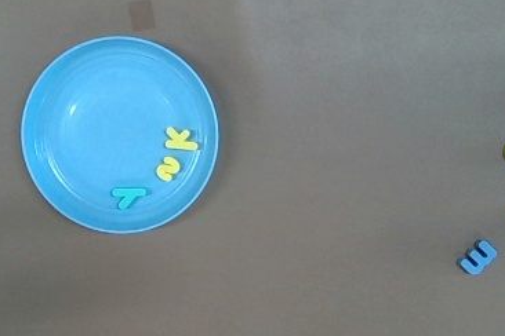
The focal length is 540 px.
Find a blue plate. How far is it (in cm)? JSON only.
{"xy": [113, 159], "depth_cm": 55.8}
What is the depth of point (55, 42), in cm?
54.7
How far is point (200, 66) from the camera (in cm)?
55.1
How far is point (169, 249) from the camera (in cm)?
57.5
